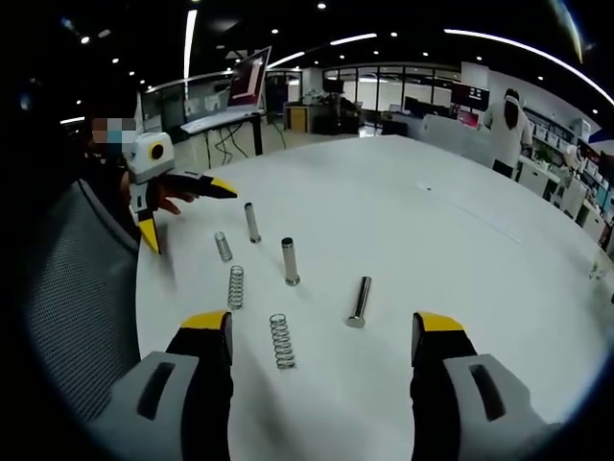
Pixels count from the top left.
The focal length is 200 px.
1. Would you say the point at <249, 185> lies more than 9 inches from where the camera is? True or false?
true
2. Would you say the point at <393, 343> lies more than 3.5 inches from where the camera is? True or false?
true
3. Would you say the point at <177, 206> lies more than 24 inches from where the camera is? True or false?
false
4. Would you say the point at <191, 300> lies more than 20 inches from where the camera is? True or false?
false
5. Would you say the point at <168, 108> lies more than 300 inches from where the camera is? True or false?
false
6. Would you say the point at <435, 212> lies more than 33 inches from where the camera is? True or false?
false
